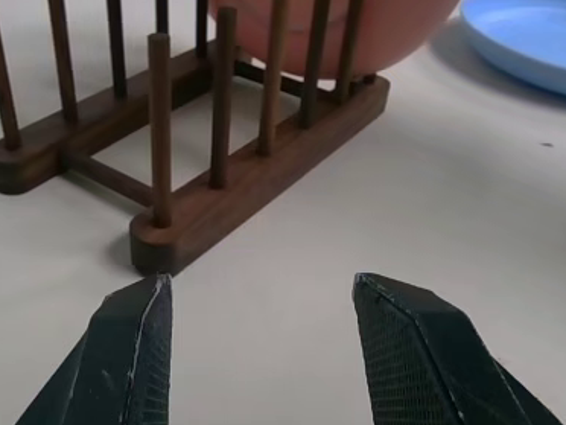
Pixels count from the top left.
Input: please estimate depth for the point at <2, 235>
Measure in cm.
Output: I'd estimate 25.0 centimetres.
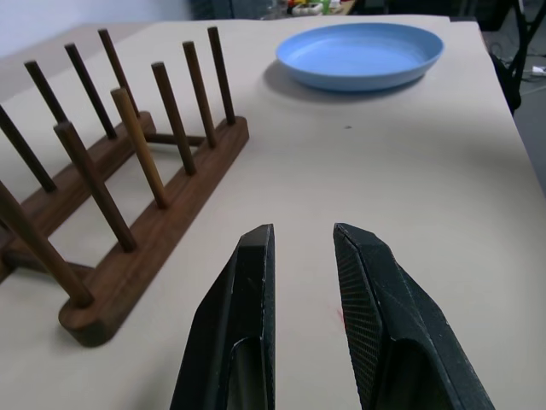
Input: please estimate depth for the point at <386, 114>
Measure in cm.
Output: I'd estimate 32.2 centimetres.
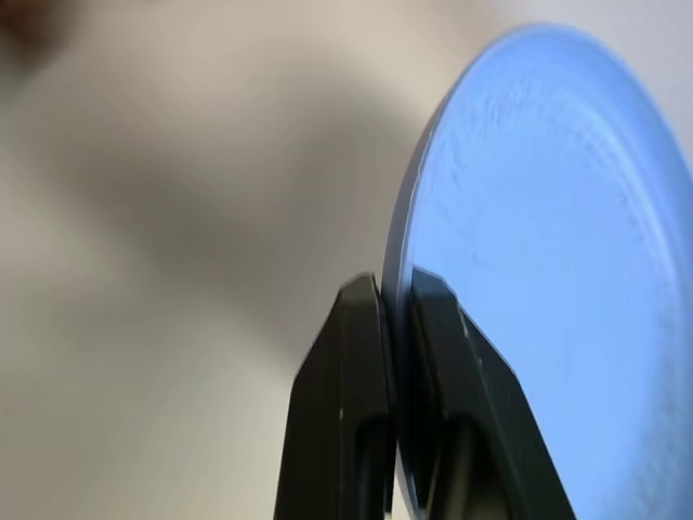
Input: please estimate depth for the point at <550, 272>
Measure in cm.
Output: I'd estimate 14.6 centimetres.
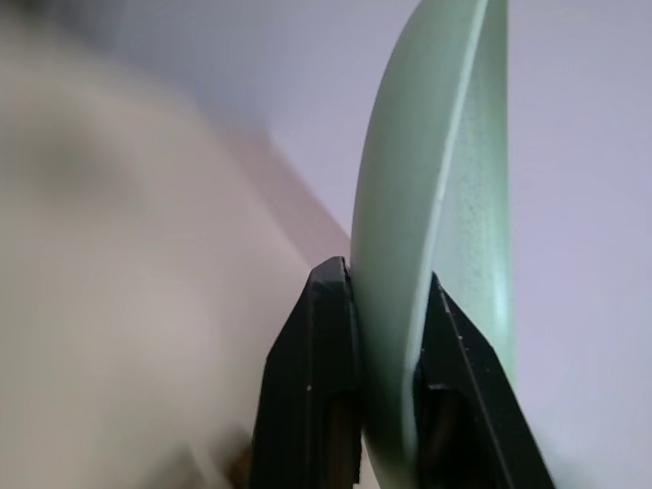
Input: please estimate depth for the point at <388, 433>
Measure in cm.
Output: I'd estimate 6.5 centimetres.
